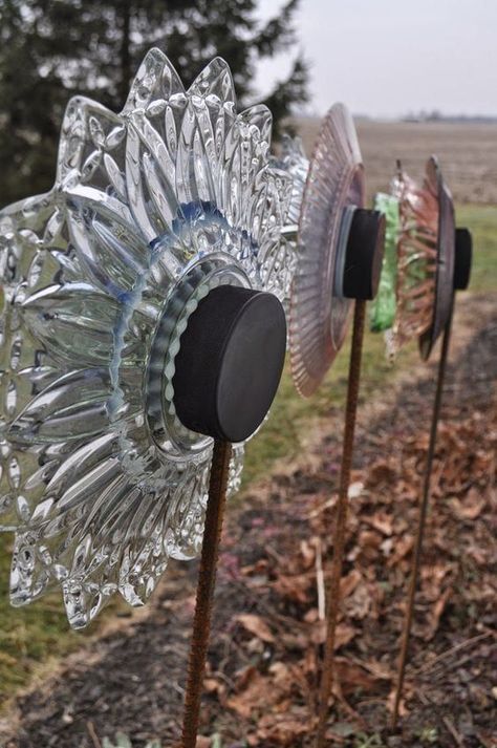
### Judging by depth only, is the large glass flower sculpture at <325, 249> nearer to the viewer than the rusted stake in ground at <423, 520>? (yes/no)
Yes

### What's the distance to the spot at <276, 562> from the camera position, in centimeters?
160.7 centimeters

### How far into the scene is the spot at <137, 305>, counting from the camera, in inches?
27.2 inches

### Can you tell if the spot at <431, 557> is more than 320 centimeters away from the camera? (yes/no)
No

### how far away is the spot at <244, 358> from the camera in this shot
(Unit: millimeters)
714 millimeters

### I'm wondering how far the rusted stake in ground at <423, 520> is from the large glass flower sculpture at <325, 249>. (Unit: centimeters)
38.1 centimeters

